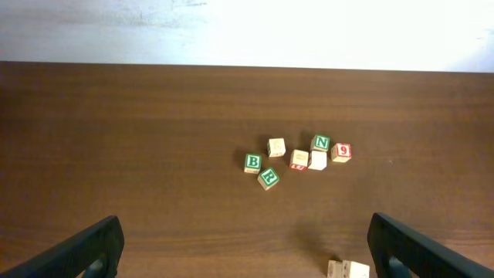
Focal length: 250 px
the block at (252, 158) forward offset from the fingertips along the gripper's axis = 14.1 in
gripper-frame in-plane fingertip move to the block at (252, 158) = right by 0.3 in, then down by 7.1 in
